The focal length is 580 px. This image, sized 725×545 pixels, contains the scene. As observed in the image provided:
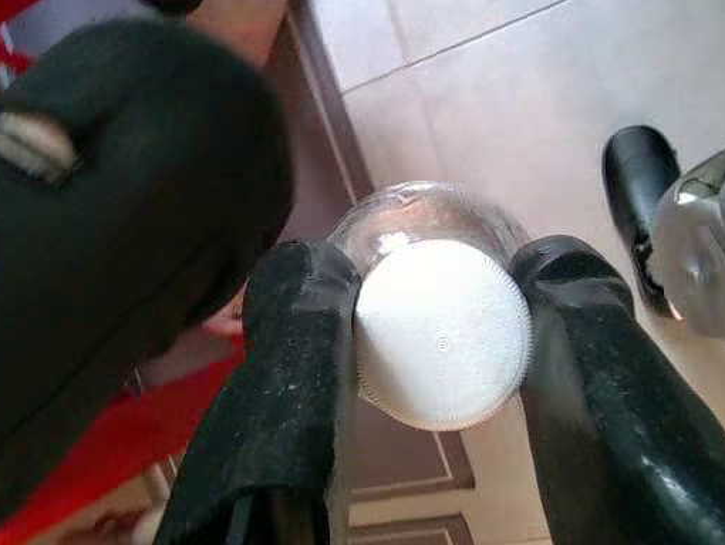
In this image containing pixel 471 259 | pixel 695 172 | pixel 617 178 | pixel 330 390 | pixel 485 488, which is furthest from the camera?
pixel 485 488

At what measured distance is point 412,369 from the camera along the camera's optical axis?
8.8 centimetres

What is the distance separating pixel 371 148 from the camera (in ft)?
2.184

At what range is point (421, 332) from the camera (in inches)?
3.45

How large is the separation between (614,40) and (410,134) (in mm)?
231

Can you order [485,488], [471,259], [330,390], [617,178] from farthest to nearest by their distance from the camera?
1. [485,488]
2. [617,178]
3. [471,259]
4. [330,390]

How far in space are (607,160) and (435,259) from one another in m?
0.547

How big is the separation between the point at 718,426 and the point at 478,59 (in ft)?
1.985

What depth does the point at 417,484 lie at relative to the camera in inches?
30.53

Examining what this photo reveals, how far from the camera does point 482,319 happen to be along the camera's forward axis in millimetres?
86

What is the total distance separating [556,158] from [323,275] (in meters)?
0.565

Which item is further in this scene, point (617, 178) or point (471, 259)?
point (617, 178)

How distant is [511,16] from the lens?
0.584m

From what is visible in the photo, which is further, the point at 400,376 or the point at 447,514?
the point at 447,514

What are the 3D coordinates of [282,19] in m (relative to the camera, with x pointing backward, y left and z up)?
(-0.670, 0.092, 0.296)

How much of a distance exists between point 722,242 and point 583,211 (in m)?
0.352

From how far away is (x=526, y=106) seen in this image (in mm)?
597

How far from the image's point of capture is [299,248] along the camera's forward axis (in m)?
0.096

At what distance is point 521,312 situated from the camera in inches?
3.33

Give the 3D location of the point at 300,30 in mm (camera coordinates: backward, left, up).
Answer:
(-667, 71, 281)

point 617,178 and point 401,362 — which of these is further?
point 617,178

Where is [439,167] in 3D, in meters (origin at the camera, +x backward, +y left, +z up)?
(-0.641, -0.088, 0.118)

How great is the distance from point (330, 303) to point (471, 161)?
57.7 centimetres
